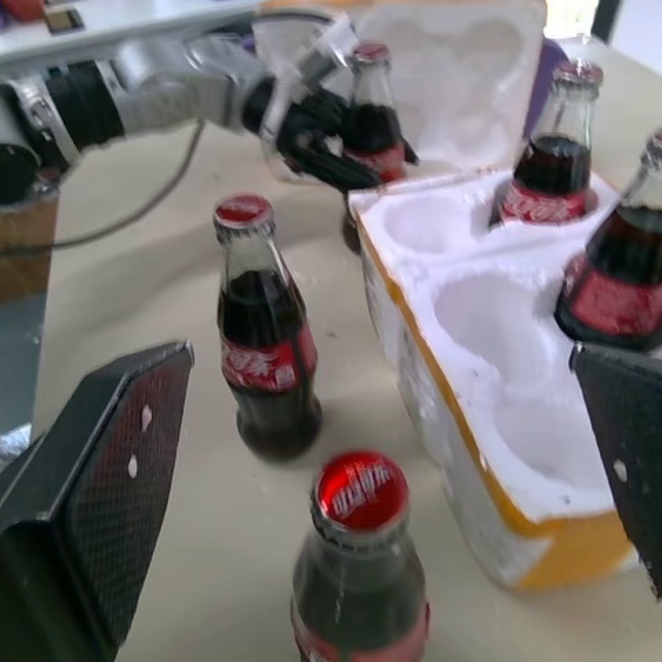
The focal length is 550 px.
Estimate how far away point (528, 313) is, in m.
0.319
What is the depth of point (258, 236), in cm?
26.2
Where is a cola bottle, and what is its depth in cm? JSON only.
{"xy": [269, 350], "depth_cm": 29.3}
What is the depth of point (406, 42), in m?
0.468
